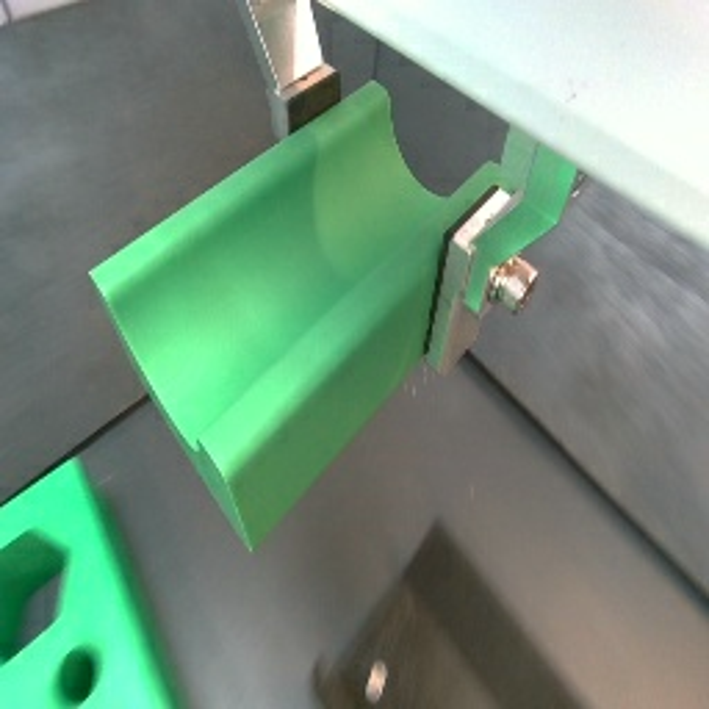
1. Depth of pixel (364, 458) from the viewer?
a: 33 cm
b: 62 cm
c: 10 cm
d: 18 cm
a
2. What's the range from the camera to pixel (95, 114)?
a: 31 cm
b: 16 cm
a
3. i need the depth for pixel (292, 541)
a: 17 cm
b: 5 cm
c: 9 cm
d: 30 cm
d
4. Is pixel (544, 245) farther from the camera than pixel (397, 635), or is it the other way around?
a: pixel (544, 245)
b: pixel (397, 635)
a
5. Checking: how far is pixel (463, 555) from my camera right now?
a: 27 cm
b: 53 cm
a
